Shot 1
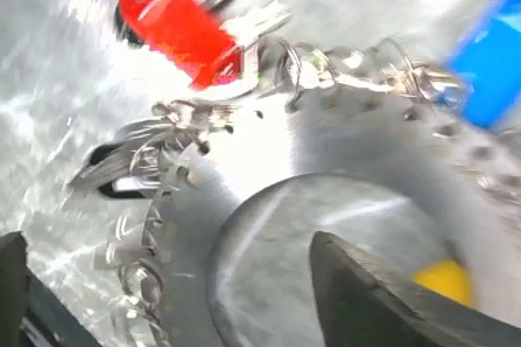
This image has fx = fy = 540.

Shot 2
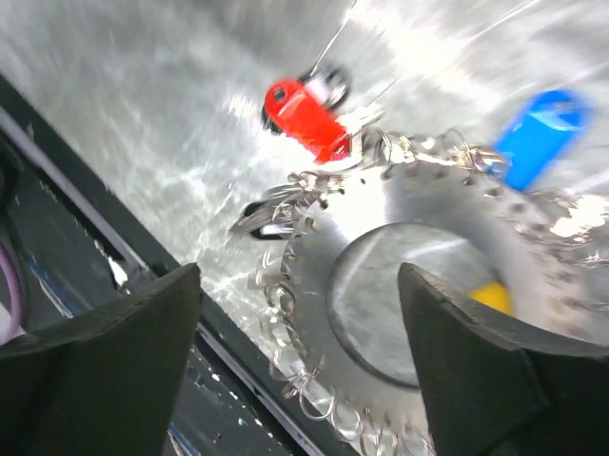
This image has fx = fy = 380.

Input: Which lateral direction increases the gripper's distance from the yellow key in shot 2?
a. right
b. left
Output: b.
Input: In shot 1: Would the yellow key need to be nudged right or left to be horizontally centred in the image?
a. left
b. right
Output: a.
